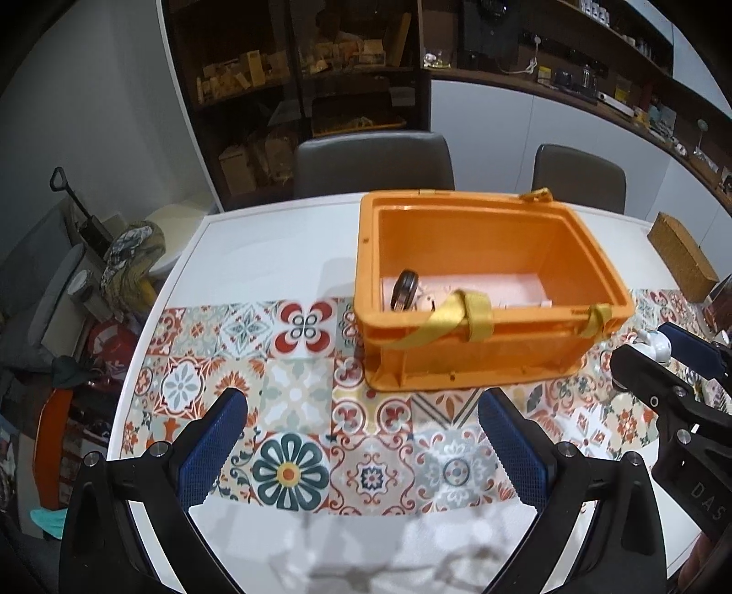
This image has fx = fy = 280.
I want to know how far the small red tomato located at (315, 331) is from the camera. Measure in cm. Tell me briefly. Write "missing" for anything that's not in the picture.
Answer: missing
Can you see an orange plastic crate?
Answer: yes
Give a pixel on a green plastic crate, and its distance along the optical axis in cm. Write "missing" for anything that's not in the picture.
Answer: missing
